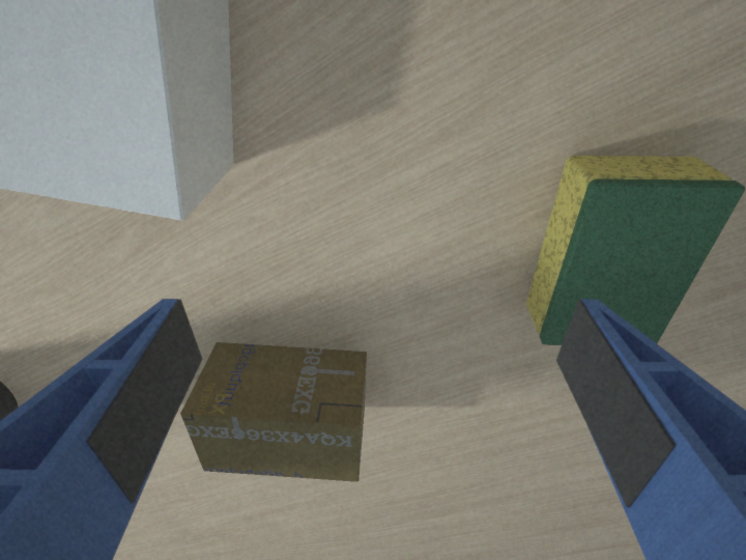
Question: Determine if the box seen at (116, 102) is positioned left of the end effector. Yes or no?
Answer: yes

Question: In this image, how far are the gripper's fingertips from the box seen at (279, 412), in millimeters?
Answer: 156 millimeters

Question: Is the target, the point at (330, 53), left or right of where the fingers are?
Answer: left

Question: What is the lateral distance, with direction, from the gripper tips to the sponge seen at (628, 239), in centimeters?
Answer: 10.2 centimeters right

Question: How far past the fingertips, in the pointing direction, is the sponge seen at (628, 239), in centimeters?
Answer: 8.2 centimeters

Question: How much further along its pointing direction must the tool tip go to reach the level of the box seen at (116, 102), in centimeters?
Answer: 6.5 centimeters

